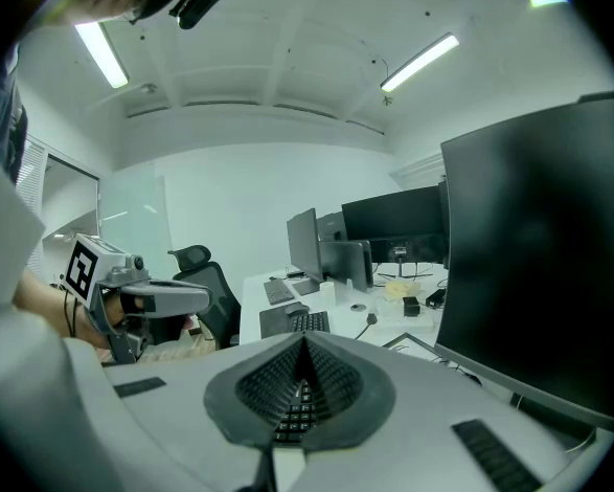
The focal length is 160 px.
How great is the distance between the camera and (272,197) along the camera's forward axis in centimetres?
204.9

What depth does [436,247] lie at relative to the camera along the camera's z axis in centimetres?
63.2

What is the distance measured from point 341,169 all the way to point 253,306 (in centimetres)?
254.5

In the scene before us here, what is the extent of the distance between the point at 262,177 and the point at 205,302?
2.17 metres

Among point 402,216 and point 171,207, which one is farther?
point 171,207

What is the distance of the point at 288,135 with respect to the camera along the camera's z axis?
2.23m

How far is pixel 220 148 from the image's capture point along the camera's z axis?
1.84 meters

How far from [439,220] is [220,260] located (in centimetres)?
203.6

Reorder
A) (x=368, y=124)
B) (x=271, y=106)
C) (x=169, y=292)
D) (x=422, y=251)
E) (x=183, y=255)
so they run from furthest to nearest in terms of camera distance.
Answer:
(x=368, y=124)
(x=271, y=106)
(x=183, y=255)
(x=422, y=251)
(x=169, y=292)

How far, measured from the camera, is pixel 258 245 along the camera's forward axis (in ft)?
6.33

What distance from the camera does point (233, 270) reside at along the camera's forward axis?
179.6 cm

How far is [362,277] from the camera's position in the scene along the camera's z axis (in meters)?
0.72

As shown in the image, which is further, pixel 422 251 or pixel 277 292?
pixel 277 292

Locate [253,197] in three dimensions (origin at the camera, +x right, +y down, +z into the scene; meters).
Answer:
(-0.694, -0.636, 1.958)

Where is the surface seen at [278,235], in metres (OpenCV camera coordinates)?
(-0.368, -0.143, 2.034)

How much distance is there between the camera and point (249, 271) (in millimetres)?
1859

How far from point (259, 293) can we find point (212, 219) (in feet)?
4.38

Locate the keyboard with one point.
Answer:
(309, 322)
